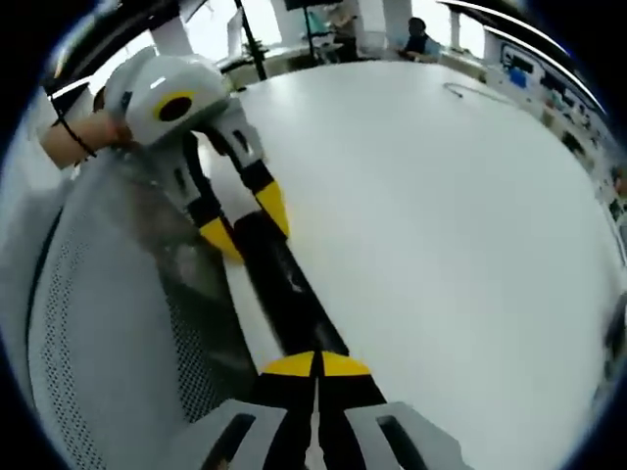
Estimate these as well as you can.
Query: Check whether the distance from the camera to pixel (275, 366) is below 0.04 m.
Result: no
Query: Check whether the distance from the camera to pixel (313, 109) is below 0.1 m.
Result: no
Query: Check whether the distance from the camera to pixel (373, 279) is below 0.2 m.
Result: yes
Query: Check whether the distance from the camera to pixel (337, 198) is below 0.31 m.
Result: yes
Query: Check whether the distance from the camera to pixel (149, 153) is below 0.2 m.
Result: yes
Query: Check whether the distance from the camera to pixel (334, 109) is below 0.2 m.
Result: no
